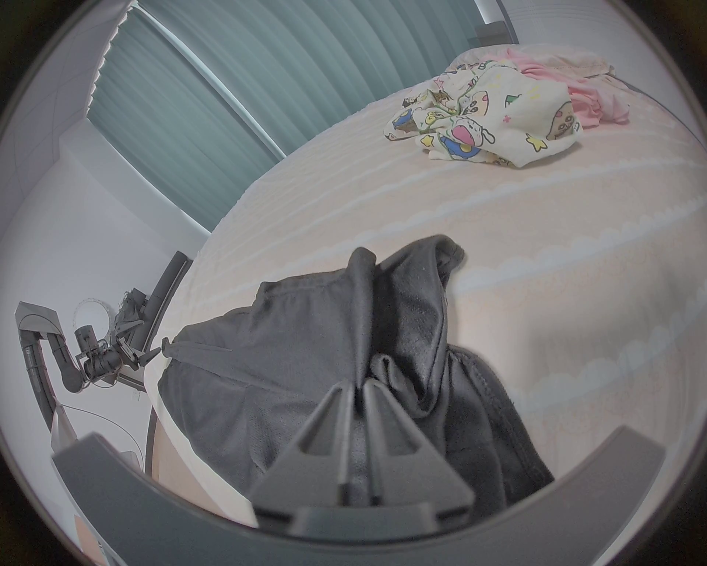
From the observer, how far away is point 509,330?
8.9 cm

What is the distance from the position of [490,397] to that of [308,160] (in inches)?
29.95

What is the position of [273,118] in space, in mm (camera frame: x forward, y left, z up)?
(1111, 612, 1262)

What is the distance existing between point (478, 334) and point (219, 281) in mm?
498

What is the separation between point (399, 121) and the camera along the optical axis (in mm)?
261

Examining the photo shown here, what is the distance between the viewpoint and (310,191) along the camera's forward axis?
37.2 centimetres

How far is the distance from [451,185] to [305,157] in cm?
70.2

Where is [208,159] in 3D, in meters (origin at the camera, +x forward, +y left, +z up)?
(1.330, 1.370, 1.168)

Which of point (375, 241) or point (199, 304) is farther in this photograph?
point (199, 304)

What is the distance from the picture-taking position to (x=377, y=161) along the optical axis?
289 millimetres

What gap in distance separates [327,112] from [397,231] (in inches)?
59.42

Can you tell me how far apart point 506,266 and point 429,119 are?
0.753 ft

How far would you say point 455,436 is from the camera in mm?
67

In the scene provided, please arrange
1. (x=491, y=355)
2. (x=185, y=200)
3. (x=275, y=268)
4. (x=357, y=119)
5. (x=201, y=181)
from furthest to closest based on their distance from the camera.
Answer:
(x=185, y=200) > (x=201, y=181) > (x=357, y=119) > (x=275, y=268) > (x=491, y=355)

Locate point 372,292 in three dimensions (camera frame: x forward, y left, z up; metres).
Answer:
(0.120, -0.012, -0.006)

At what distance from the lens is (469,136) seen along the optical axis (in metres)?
0.142

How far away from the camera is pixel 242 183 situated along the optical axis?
158.4 cm

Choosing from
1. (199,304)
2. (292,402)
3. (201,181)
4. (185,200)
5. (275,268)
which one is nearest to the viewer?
(292,402)

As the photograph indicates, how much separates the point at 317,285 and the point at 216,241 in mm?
862

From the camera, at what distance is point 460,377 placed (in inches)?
3.21

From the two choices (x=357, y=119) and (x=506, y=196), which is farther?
(x=357, y=119)

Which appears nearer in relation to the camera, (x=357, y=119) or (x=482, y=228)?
(x=482, y=228)

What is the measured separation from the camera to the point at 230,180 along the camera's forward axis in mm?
1543
